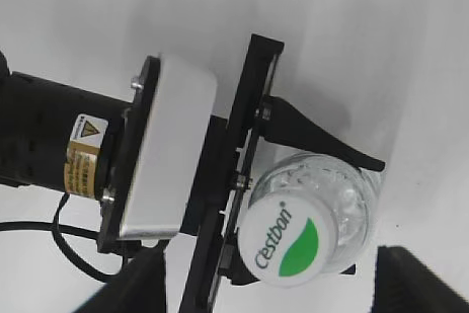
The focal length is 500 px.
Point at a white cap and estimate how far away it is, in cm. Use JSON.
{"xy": [288, 234], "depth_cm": 15.6}
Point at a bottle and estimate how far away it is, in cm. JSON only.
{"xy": [308, 224], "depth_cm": 15.5}
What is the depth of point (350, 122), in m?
0.317
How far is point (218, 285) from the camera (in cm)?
26.9
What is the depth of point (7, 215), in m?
0.386
